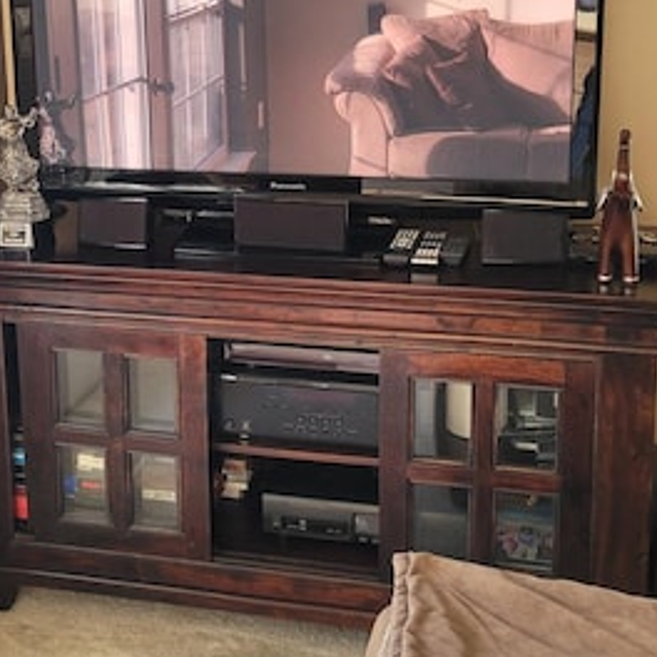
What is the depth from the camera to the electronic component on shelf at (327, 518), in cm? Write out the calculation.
Edges: (260, 513), (379, 525)
Physical span across the line of sight ≈ 24.4 cm
Span in pixels = √((379 − 260)² + (525 − 513)²) = 120 px
Focal length ≈ 1180 px
Distance from the camera = focal length × physical span / span in pixels = 1180 × 24.4 / 120 = 239.9 cm
